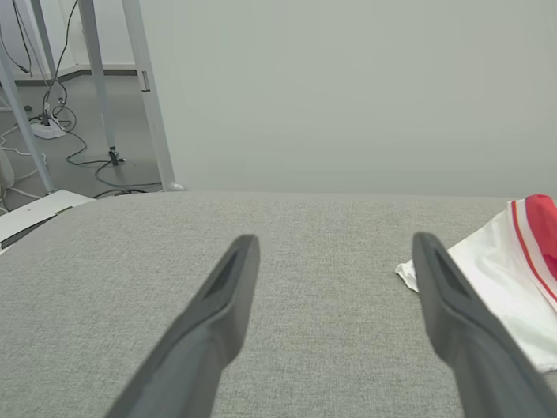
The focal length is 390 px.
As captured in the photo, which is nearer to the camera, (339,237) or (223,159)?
(339,237)

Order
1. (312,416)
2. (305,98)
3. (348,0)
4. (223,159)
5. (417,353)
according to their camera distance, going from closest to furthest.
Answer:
(312,416), (417,353), (348,0), (305,98), (223,159)

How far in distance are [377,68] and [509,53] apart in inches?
7.29

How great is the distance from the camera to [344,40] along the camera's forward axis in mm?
551

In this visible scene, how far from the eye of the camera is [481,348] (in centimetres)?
6.9

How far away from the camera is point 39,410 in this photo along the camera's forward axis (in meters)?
0.218

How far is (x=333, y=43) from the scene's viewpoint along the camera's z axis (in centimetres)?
55.6

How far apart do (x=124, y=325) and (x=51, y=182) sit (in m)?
1.101

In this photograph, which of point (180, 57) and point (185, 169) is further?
point (185, 169)

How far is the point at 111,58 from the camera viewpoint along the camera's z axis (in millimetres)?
2574

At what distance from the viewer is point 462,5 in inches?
19.57

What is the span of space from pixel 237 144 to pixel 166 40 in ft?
0.611

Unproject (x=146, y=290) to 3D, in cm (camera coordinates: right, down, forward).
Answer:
(-9.7, 6.1, 29.7)

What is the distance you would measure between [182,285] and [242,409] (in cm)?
11.7

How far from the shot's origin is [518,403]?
57 millimetres

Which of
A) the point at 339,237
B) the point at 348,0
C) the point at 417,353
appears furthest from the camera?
the point at 348,0

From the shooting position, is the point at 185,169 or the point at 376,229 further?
the point at 185,169

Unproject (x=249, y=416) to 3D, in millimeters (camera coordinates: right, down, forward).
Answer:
(-15, 111, 203)

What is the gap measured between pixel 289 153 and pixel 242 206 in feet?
0.869

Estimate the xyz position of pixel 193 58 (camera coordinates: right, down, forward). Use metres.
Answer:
(-0.127, -0.230, 0.607)

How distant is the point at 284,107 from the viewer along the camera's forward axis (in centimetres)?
61.6

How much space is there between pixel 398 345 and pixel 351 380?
0.040 metres

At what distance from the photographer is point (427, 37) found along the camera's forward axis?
1.724 ft
